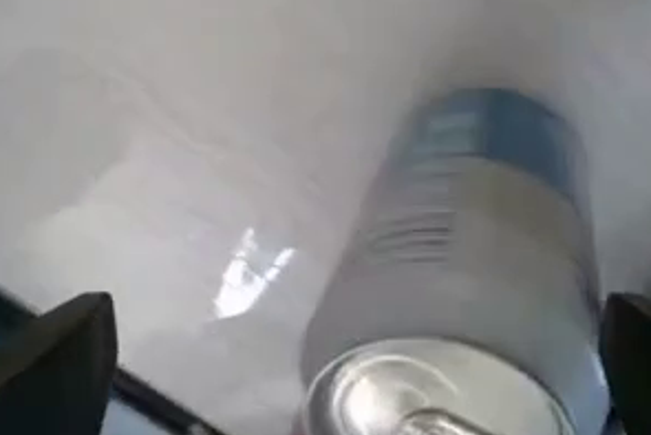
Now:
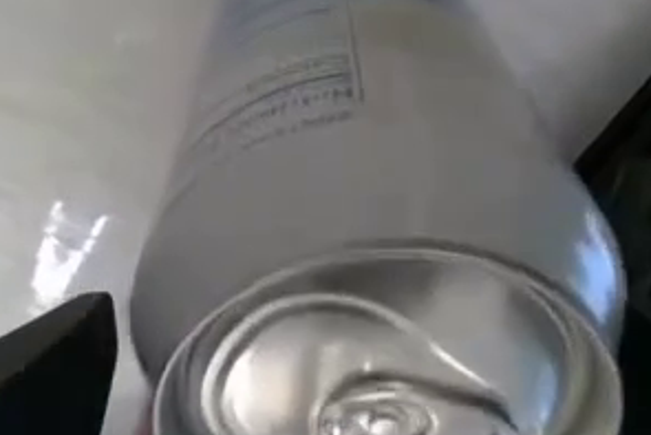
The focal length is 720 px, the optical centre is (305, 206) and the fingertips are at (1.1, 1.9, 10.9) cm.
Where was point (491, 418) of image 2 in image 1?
out of view
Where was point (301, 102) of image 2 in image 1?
[414, 244]
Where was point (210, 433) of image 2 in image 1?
[335, 426]
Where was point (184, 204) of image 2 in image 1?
[340, 285]
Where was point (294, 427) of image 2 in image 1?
[382, 431]
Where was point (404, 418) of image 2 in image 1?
out of view
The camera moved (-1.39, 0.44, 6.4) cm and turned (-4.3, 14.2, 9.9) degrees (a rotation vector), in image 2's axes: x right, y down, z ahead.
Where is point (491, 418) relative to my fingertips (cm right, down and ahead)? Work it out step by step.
Same point in image 1: out of view, so can't triangulate
Estimated depth ≈ 9.1 cm
Right of the camera = (x - centre x) · depth / focal length = (491 - 305) · 9.1 / 720 = 2.4 cm
Down from the camera = (y - centre y) · depth / focal length = (418 - 206) · 9.1 / 720 = 2.7 cm
Offset = (right, down, depth) - fingertips = (2.4, 2.7, 9.1) - (1.1, 1.9, 10.9) = (1.3, 0.8, -1.8) cm
Would the fingertips close on that exact spot? yes
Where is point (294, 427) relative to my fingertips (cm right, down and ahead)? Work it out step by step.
Same point in image 1: (382, 431)
Lens distortion: small
With the camera's turn undone = (382, 431) rotated by (4.3, -14.2, -9.9) degrees = (236, 372)
Disparity in x = 236 - 294 = -58 px
Pixels from centre = 236 - 305 = -69 px
Depth = (focal length · move right - pixels from centre · move ahead) / disparity = (720 · (-1.39) - (-69) · 6.4) / (-58) = (-1000.8 - (-441.6)) / (-58) = -559.2 / (-58) = 9.6 cm
Right of the camera = (x - centre x) · depth / focal length = (294 - 305) · 9.6 / 720 = -0.1 cm
Down from the camera = (y - centre y) · depth / focal length = (427 - 206) · 9.6 / 720 = 2.9 cm
Offset = (right, down, depth) - fingertips = (-0.1, 2.9, 9.6) - (1.1, 1.9, 10.9) = (-1.2, 1.0, -1.3) cm
Would the fingertips close on that exact spot? yes
